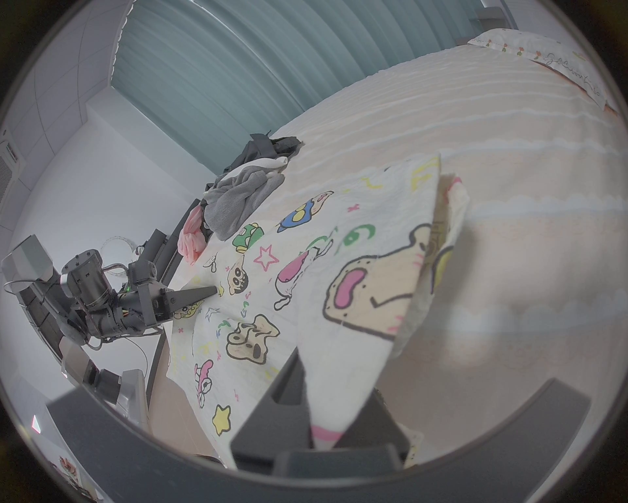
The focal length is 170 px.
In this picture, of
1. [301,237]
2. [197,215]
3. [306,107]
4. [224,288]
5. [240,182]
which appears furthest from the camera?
[306,107]

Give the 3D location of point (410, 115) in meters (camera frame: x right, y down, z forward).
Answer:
(0.152, -0.214, 0.198)

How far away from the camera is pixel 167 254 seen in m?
1.64

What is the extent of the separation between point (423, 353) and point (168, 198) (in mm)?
2654

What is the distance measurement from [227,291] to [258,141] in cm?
39.4

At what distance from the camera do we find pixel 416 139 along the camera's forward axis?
164 millimetres

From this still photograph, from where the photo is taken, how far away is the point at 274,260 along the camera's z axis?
16.8 cm

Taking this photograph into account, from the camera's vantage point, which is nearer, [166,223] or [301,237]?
[301,237]

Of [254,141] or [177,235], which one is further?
[177,235]

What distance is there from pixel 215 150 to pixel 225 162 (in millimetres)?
203

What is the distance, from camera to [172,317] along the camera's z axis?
0.19m

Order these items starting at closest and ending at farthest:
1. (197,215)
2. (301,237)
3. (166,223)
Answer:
(301,237)
(197,215)
(166,223)

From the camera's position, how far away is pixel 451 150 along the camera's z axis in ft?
0.41

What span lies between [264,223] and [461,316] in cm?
25.7

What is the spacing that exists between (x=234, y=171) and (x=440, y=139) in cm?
45.8

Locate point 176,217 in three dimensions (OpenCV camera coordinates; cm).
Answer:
(-180.1, -45.1, 183.3)

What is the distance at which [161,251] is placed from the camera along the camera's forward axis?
1642 mm

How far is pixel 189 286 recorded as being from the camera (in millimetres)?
258

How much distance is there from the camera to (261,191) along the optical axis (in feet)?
1.21

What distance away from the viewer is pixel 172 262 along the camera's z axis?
167.7cm

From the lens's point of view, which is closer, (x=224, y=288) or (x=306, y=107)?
(x=224, y=288)

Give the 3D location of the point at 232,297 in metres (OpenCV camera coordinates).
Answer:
(-0.107, 0.060, 0.207)

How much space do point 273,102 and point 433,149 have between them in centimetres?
162.2
